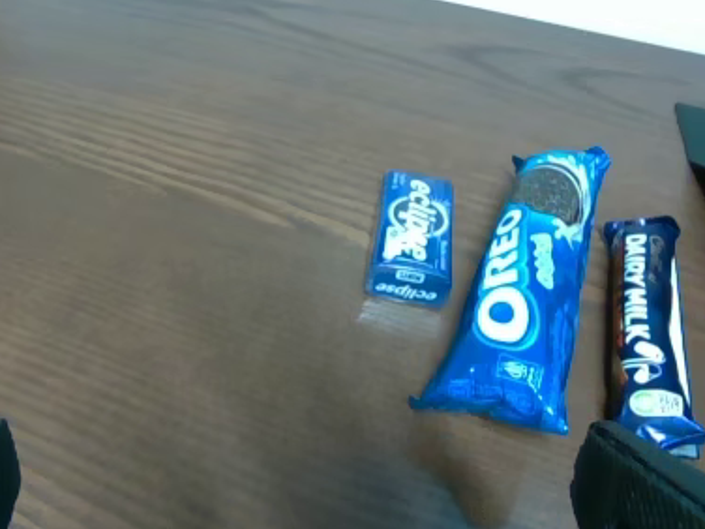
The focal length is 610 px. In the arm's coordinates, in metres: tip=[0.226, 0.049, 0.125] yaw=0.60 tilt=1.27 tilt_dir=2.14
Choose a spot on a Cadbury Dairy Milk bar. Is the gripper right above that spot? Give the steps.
Cadbury Dairy Milk bar: pixel (651, 377)
Spot straight below the gripper: below the image
Offset right in the image ~ 0.160 m
Offset up in the image ~ 0.095 m
Image right, in the arm's axes = (cos(yaw), sin(yaw)) = (cos(0.60), sin(0.60)) = (0.825, 0.565)
Image up, in the arm's axes = (-sin(yaw), cos(yaw)) = (-0.565, 0.825)
Move = offset right * image right + offset up * image up = 0.160 * (0.825, 0.565) + 0.095 * (-0.565, 0.825) = (0.078, 0.169) m
New position = tip + move = (0.226, 0.049) + (0.078, 0.169) = (0.304, 0.218) m
Distance to move = sqrt(0.078**2 + 0.169**2) = 0.186 m
Lined up (within 0.02 m)? 0.186 >= 0.02, so no
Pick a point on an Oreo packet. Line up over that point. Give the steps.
Oreo packet: pixel (501, 376)
Spot straight below the gripper: below the image
Offset right in the image ~ 0.091 m
Offset up in the image ~ 0.087 m
Image right, in the arm's axes = (cos(yaw), sin(yaw)) = (cos(0.60), sin(0.60)) = (0.825, 0.565)
Image up, in the arm's axes = (-sin(yaw), cos(yaw)) = (-0.565, 0.825)
Move = offset right * image right + offset up * image up = 0.091 * (0.825, 0.565) + 0.087 * (-0.565, 0.825) = (0.026, 0.123) m
New position = tip + move = (0.226, 0.049) + (0.026, 0.123) = (0.252, 0.172) m
Distance to move = sqrt(0.026**2 + 0.123**2) = 0.126 m
Lined up to begin with (within 0.02 m)? 0.126 >= 0.02, so no
